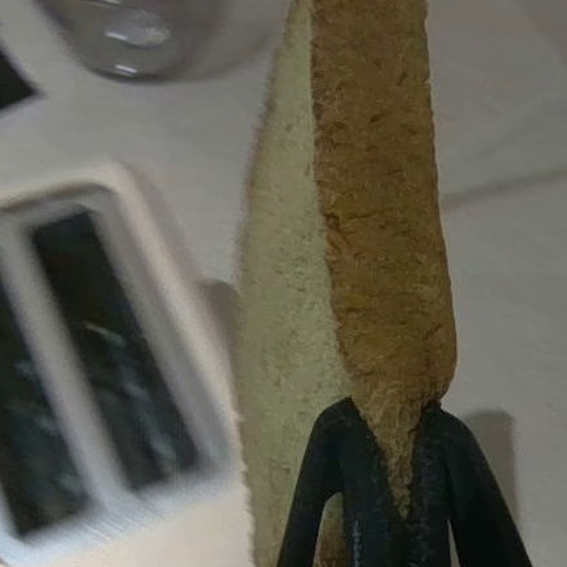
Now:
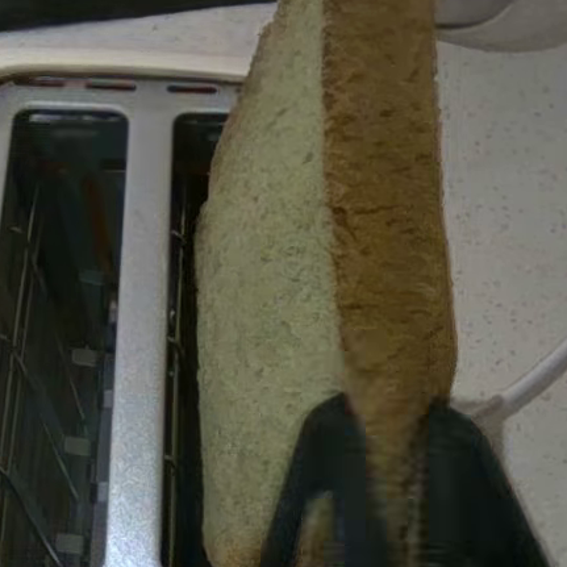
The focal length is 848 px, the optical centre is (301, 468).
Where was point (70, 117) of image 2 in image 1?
out of view
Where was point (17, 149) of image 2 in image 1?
out of view
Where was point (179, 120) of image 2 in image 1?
[27, 234]
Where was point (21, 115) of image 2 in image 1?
out of view
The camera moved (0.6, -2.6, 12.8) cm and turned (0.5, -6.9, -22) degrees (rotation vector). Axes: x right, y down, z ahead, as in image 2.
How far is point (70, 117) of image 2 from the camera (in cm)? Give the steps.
In image 1: out of view, so can't triangulate
Depth ≈ 22.8 cm
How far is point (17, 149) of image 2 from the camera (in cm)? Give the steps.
In image 1: out of view, so can't triangulate
Depth ≈ 22.4 cm
